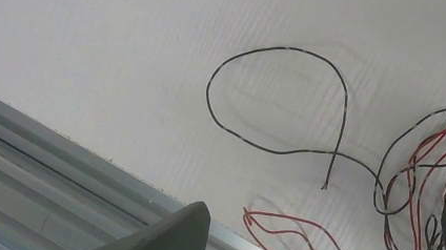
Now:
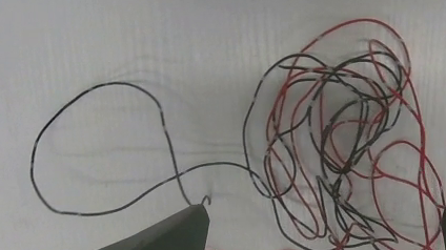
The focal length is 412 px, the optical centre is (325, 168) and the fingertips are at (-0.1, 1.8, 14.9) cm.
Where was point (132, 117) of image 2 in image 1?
[306, 87]
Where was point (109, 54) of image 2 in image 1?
[319, 30]
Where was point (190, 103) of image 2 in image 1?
[359, 101]
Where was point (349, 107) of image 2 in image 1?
out of view
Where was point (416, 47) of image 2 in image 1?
out of view
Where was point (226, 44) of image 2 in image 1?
[414, 71]
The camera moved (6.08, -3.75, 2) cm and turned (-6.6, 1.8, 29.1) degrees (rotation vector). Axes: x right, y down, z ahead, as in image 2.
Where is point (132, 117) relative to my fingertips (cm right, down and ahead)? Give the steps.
Same point in image 1: (306, 87)
Lens distortion: small
Corrected for the turn = (306, 87) rotated by (6.6, -1.8, -29.1) degrees = (243, 62)
Disparity in x = 243 − 132 = 111 px
Pixels from centre = 243 − 325 = -82 px
Depth = (focal length × move right − pixels from centre × move ahead) / disparity = (412 × 6.08 − (-82) × 2) / 111 = (2504.96 − (-164)) / 111 = 2668.96 / 111 = 24.0 cm
Right of the camera = (x − centre x) × depth / focal length = (132 − 325) × 24.0 / 412 = -11.2 cm
Down from the camera = (y − centre y) × depth / focal length = (117 − 168) × 24.0 / 412 = -3.0 cm
Offset = (right, down, depth) − fingertips = (-11.2, -3.0, 24.0) − (-0.1, 1.8, 14.9) = (-11.1, -4.8, 9.1) cm
Would the fingertips close on that exact spot? no
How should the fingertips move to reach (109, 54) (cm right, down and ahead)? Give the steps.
Same point in image 1: (319, 30)
Lens distortion: small
Corrected for the turn = (319, 30) rotated by (6.6, -1.8, -29.1) degrees = (224, 1)
Disparity in x = 224 − 109 = 115 px
Pixels from centre = 224 − 325 = -101 px
Depth = (focal length × move right − pixels from centre × move ahead) / disparity = (412 × 6.08 − (-101) × 2) / 115 = (2504.96 − (-202)) / 115 = 2706.96 / 115 = 23.5 cm
Right of the camera = (x − centre x) × depth / focal length = (109 − 325) × 23.5 / 412 = -12.3 cm
Down from the camera = (y − centre y) × depth / focal length = (54 − 168) × 23.5 / 412 = -6.5 cm
Offset = (right, down, depth) − fingertips = (-12.3, -6.5, 23.5) − (-0.1, 1.8, 14.9) = (-12.2, -8.3, 8.6) cm
Would the fingertips close on that exact spot? no
